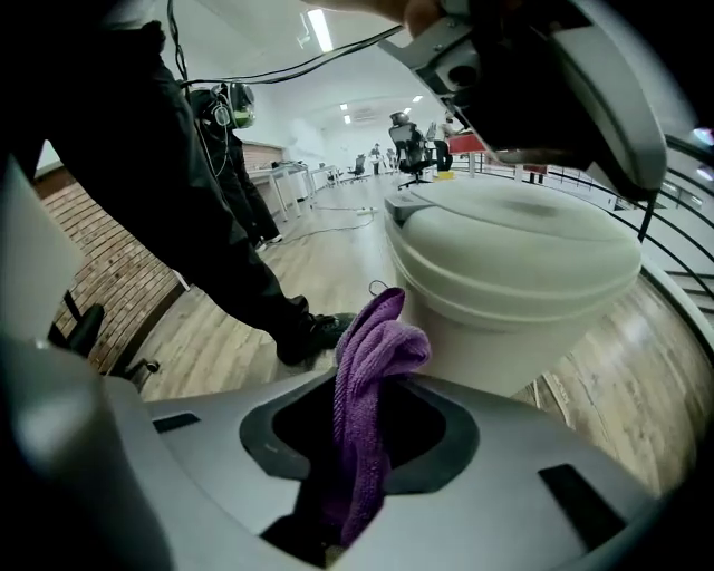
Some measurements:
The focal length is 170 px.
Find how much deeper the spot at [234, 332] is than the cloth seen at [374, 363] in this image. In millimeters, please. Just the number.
524
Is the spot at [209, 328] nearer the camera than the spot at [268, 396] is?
nope
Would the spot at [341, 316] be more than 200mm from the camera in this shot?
yep
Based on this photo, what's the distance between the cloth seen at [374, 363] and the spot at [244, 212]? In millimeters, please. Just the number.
1526
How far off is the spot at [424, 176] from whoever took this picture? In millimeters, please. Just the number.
2436
